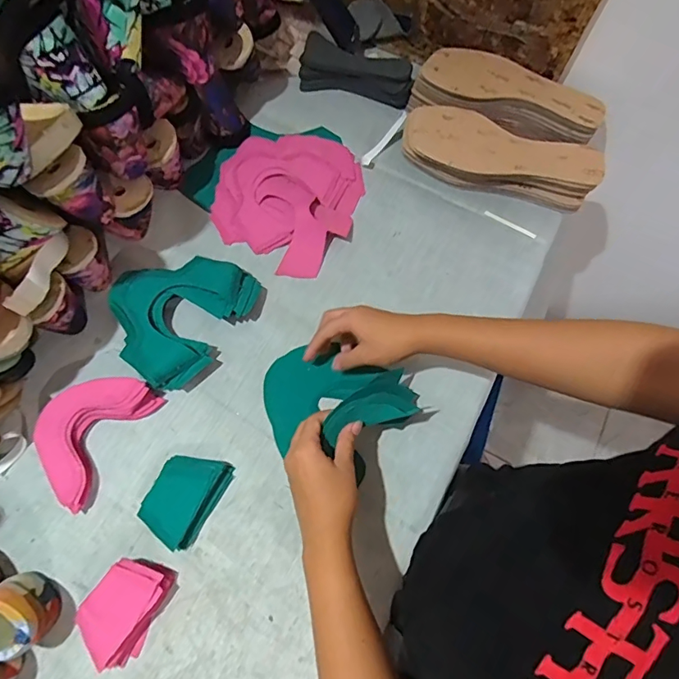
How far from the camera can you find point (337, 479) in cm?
42.0

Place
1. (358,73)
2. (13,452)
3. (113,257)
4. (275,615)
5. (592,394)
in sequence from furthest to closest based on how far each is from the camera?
(358,73) > (113,257) > (13,452) > (275,615) > (592,394)

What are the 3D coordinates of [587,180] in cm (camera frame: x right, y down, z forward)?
(30.2, -19.3, 59.1)

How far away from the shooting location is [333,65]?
68.1 cm

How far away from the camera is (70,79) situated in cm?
46.2

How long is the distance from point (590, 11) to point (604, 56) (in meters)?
0.066

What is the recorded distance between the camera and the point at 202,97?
2.013ft

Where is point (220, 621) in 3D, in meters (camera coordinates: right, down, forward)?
(-0.117, 0.275, 0.474)

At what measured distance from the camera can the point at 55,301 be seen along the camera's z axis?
0.496 metres

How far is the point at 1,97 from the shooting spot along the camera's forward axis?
35.2 centimetres

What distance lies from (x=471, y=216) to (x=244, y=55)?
1.143 feet

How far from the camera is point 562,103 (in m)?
0.630

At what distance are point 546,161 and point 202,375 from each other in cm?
49.2

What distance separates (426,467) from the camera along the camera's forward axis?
0.527 metres

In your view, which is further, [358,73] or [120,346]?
[358,73]

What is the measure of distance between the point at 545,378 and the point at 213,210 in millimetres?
452

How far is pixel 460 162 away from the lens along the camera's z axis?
1.968 feet

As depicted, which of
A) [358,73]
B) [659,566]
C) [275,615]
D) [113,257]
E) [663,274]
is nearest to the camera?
[659,566]

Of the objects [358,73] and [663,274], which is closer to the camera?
[358,73]

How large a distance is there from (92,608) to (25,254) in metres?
0.340

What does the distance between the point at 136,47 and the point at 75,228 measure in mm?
195

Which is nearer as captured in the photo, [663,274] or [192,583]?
[192,583]

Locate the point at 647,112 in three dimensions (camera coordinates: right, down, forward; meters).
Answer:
(0.414, -0.305, 0.652)
